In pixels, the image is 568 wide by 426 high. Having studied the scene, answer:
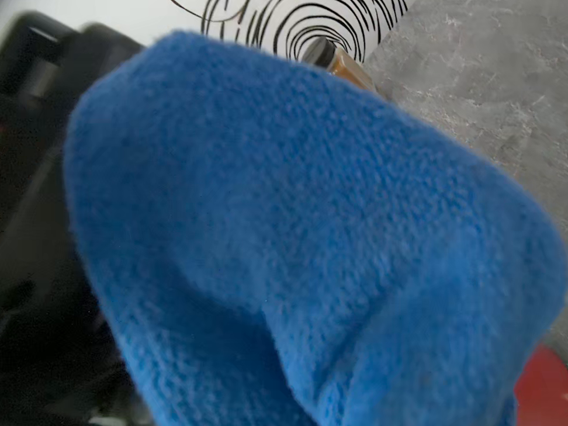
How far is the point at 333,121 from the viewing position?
0.200ft

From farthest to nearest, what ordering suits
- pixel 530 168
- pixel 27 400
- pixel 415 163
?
1. pixel 530 168
2. pixel 27 400
3. pixel 415 163

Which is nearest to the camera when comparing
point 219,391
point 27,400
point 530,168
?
point 219,391

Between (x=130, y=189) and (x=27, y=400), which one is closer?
(x=130, y=189)

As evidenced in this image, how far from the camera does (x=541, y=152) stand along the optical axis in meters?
0.271

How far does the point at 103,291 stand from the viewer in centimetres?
7.5

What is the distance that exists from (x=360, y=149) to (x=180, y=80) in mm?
30

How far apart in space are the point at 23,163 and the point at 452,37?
43.4cm

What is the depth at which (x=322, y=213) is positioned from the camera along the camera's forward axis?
2.44 inches

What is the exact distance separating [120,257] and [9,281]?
5.7 centimetres

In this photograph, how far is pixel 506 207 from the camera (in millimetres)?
53

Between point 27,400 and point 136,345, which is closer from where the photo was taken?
point 136,345

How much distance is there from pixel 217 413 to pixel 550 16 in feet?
1.320

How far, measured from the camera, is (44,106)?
10.9 cm

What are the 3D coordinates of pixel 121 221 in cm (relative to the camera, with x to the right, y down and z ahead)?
(-2.5, 0.1, 7.1)

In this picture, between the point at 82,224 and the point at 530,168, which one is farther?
the point at 530,168

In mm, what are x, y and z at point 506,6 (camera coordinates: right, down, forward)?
(233, -204, 363)

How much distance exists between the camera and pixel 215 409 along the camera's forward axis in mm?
79

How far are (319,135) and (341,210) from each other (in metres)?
0.011

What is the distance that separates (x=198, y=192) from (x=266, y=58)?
0.076 feet

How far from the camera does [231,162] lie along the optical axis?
6.5 cm

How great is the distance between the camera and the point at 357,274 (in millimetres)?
60

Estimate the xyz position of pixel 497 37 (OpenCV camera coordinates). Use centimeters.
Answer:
(21.7, -16.8, 35.7)
